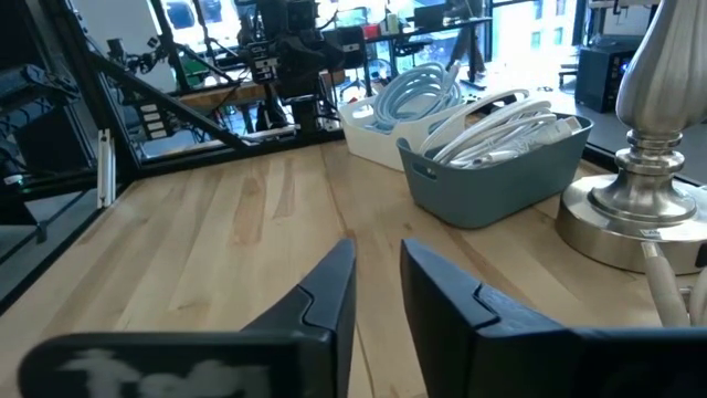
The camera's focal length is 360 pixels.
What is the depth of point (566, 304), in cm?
28.1
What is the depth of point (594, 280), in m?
0.30
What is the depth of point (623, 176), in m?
0.32
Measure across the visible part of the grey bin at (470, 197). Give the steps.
True span ≈ 19.3 cm
Edges: (409, 187), (577, 165)
Apparent span = √((577 - 409)² + (187 - 165)²) = 169 px
